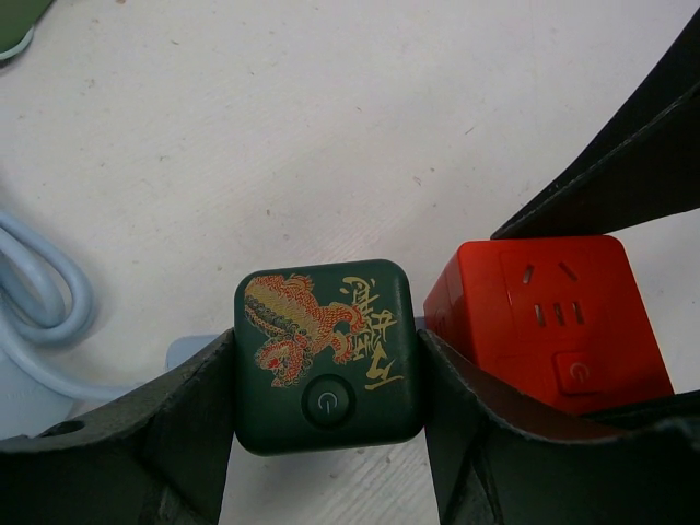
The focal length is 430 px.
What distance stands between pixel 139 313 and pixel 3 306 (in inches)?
2.30

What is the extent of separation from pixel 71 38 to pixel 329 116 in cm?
16.9

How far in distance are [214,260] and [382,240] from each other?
0.328 feet

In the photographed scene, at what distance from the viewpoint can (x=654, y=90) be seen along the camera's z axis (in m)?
0.109

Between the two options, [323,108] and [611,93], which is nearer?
[323,108]

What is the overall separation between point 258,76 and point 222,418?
0.242 meters

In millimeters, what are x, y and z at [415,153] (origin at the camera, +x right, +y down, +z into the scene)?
(40, -77, 293)

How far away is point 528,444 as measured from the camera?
0.198 feet

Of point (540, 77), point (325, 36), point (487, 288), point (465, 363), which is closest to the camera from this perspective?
point (465, 363)

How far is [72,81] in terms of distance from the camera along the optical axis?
0.845ft

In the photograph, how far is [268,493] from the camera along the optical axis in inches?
8.14

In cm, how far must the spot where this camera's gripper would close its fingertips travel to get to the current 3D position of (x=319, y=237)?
11.8

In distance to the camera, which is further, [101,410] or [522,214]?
[522,214]

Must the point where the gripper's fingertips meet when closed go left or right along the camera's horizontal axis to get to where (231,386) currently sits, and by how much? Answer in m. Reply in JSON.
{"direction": "left", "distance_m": 0.030}

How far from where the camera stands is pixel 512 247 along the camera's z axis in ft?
0.462

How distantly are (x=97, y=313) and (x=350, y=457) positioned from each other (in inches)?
5.92

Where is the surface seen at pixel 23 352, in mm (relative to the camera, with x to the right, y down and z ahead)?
(-155, 40, 196)

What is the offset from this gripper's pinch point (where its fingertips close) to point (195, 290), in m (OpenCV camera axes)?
(-0.080, -0.011, 0.084)

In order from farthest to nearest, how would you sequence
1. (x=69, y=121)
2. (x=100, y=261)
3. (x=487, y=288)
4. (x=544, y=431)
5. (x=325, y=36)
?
(x=325, y=36) → (x=69, y=121) → (x=100, y=261) → (x=487, y=288) → (x=544, y=431)

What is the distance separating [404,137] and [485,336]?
201 millimetres

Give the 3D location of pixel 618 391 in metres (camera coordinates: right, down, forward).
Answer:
(0.077, 0.037, 0.125)

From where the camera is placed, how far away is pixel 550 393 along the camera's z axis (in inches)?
4.83

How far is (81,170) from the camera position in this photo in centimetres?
24.1

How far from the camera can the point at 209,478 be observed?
4.23 inches

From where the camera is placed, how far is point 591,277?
139 millimetres

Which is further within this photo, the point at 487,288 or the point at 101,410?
the point at 487,288

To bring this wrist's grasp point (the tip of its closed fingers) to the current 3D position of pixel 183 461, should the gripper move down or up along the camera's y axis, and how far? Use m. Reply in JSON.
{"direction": "down", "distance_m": 0.017}
